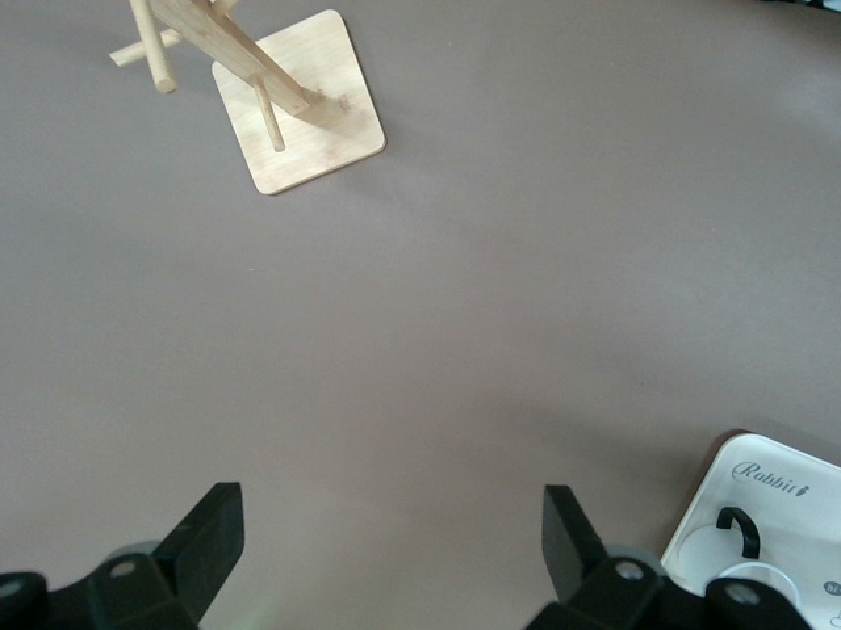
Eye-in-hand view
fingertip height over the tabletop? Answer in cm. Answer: 44.7 cm
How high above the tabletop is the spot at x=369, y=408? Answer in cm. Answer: 0.0 cm
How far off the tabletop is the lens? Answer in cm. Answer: 59.9 cm
